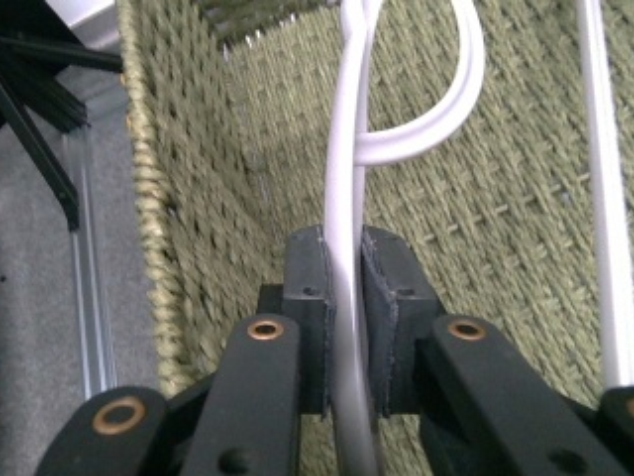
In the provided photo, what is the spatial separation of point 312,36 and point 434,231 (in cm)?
15.2

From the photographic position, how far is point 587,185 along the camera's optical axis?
0.198 m

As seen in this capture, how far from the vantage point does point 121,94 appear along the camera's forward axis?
3.820 feet

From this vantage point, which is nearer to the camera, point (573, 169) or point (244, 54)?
point (573, 169)

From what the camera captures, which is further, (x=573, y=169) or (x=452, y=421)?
(x=573, y=169)

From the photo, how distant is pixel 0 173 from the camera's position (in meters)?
1.170

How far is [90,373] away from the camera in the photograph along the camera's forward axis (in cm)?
87.8

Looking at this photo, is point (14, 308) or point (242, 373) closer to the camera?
point (242, 373)

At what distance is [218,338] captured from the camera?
0.386ft

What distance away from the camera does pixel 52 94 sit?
1.061 m

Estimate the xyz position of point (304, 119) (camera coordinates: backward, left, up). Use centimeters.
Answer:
(-25.1, 0.8, 6.9)

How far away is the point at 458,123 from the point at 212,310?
0.089 meters

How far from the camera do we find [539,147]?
0.688 feet

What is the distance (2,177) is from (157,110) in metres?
1.327

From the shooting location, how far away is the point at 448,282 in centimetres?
19.9

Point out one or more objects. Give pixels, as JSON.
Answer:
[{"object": "thin plastic rod", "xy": [343, 229]}]

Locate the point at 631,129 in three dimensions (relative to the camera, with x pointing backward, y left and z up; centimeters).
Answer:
(-20.2, -14.4, 5.0)

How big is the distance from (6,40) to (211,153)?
108.2cm
